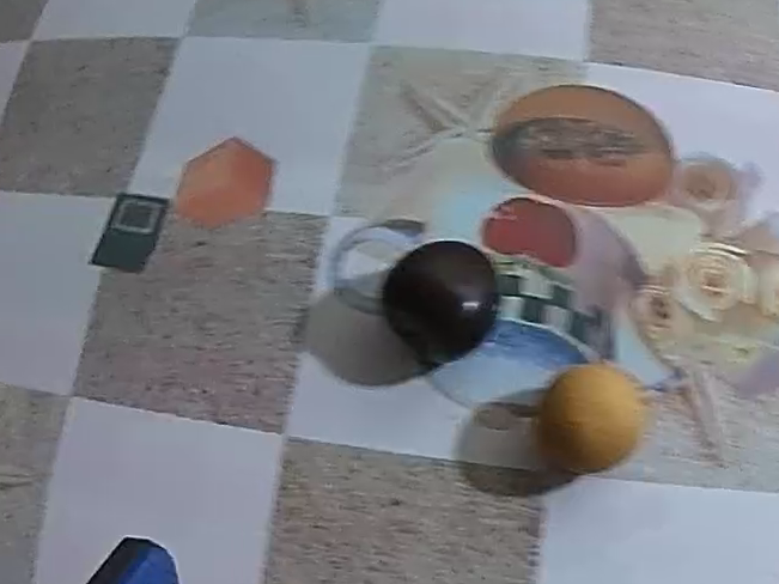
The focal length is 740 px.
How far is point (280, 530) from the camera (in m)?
0.174
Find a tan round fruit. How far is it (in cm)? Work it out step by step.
Location: (592, 413)
Edges: (566, 469), (617, 367)
Span in the image = sqrt((617 - 566)^2 + (469 - 367)^2) = 114 px
Actual span ≈ 2.6 cm
Depth = focal length * actual span / span in the image = 740 * 2.6 / 114 = 16.9 cm
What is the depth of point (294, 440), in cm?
18.1
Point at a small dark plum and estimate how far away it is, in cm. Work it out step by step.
Location: (439, 293)
Edges: (398, 337), (488, 259)
Span in the image = sqrt((488 - 398)^2 + (337 - 259)^2) = 119 px
Actual span ≈ 2.8 cm
Depth = focal length * actual span / span in the image = 740 * 2.8 / 119 = 17.4 cm
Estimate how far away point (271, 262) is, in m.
0.196
